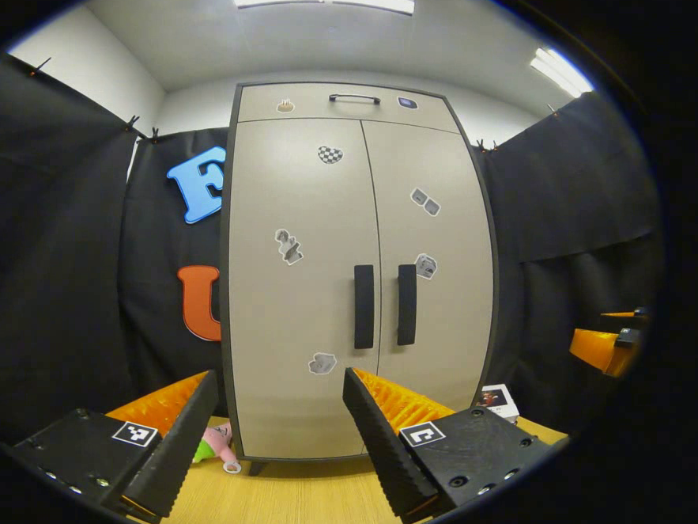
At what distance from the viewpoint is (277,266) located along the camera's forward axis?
0.37 metres

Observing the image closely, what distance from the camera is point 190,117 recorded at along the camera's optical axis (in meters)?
0.88

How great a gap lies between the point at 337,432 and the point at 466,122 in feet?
5.26

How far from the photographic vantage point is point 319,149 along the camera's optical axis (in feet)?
1.35

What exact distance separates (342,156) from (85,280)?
801 millimetres

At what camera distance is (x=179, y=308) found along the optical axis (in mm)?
689

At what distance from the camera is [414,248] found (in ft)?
1.36

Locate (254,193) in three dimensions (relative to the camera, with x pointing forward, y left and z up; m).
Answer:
(0.376, 0.150, 0.128)

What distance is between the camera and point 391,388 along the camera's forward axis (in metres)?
0.12

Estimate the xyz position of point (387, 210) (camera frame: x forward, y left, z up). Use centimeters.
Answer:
(41.8, -6.8, 9.8)

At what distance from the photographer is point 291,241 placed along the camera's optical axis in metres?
0.38

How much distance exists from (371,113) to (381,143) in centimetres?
9.3

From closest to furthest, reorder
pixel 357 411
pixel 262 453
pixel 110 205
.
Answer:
pixel 357 411 < pixel 262 453 < pixel 110 205

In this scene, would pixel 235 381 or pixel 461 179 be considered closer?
pixel 235 381

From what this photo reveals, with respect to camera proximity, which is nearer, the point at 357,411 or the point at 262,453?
the point at 357,411

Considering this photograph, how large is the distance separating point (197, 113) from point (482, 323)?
1460mm

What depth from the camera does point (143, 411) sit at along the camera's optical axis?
0.06 meters

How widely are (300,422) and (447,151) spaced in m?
0.64

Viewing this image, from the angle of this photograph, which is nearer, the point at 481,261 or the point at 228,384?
the point at 228,384

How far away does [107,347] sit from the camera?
1.577 feet

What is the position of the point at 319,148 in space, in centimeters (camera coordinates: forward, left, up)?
(41.1, 4.2, 23.1)

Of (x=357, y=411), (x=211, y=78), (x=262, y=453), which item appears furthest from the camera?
(x=211, y=78)

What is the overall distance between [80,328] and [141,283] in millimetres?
302
